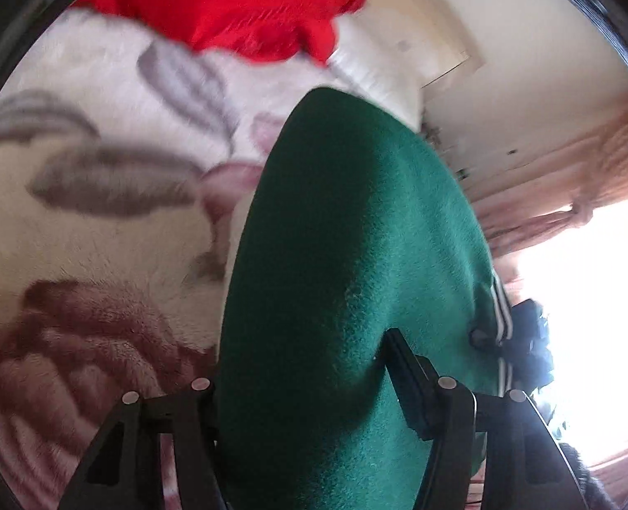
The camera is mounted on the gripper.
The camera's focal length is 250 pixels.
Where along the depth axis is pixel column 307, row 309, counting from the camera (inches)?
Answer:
3.3 in
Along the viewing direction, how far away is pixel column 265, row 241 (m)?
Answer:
0.094 m
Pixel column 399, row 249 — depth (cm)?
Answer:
12.1 cm
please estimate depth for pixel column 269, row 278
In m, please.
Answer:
0.087 m
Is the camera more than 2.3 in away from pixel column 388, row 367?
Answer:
Yep
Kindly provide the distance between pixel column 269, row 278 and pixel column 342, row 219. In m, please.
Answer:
0.036 m
